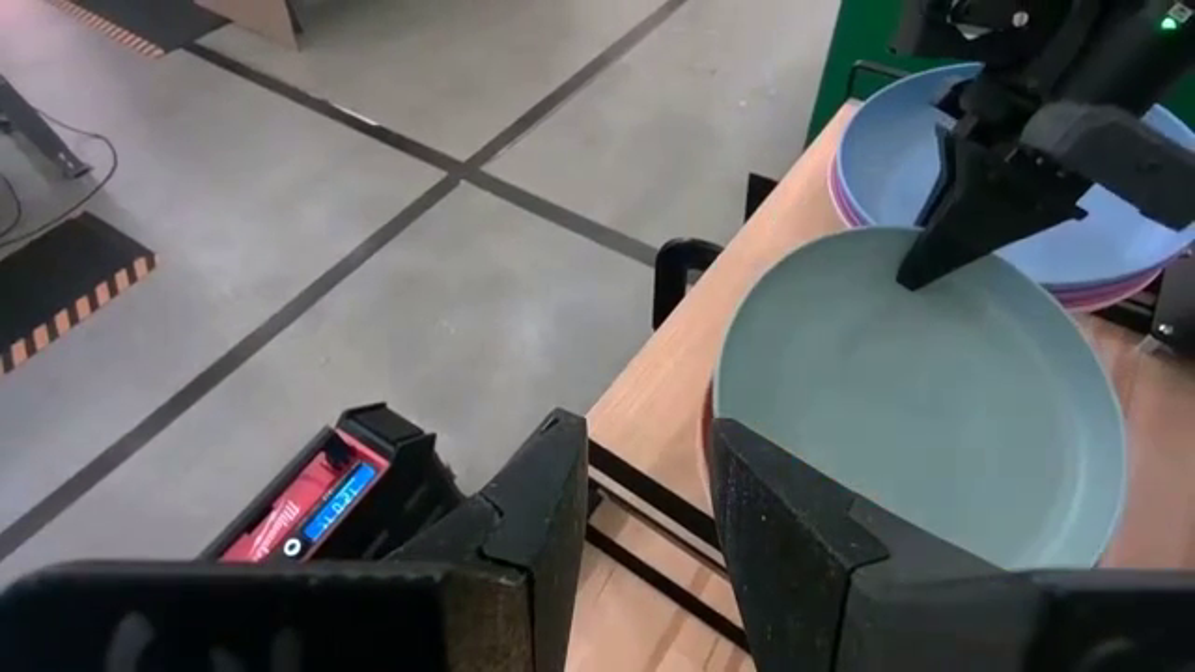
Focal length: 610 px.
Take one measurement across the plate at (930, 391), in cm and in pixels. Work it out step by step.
Physical span: about 18.2 cm
Opposite edges: (759, 282), (1125, 484)
Apparent span = sqrt((1125 - 759)^2 + (484 - 282)^2) = 418 px
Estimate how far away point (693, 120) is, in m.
2.162
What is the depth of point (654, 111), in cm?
221.4
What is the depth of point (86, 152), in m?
2.283
